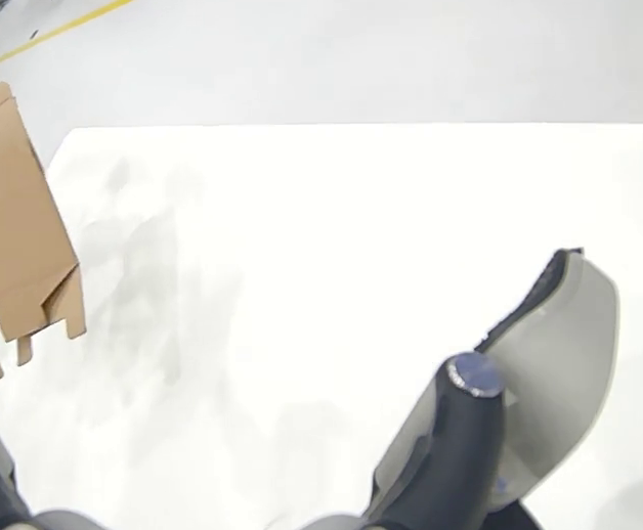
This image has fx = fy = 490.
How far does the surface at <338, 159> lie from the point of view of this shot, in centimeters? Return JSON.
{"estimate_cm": 41.0}
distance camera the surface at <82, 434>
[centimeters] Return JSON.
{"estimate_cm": 45.4}
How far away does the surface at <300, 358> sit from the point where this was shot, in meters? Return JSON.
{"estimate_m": 0.358}
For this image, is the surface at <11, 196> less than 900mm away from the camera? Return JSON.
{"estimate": true}
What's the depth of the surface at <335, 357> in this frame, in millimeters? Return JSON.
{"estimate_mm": 346}
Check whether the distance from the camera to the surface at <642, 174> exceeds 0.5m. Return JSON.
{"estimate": false}
